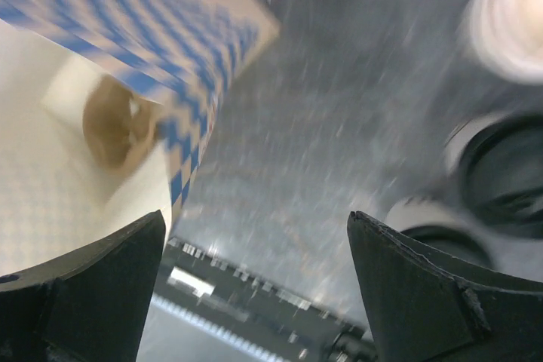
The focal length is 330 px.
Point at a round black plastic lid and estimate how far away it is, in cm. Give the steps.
Location: (519, 170)
Edge pixels: (518, 115), (518, 236)
Apparent size = 236 − 115 = 121 px
Actual size ≈ 8.2 cm
Distance = focal length × actual size ÷ apparent size = 330 × 8.2 ÷ 121 = 22.4 cm
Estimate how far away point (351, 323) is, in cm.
42.6
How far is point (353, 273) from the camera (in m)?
0.403
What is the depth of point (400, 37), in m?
0.308
